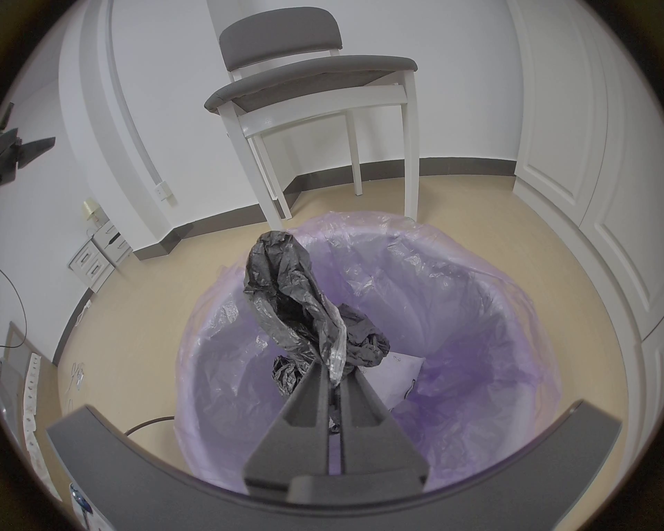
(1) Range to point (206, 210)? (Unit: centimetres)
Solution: 77 cm
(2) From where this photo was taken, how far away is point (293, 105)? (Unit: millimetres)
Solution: 226 mm
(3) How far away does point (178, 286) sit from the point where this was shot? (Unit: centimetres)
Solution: 60 cm
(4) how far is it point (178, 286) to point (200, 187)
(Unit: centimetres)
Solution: 46 cm
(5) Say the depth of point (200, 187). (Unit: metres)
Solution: 0.68 m
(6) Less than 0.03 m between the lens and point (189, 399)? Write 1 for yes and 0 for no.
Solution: 0
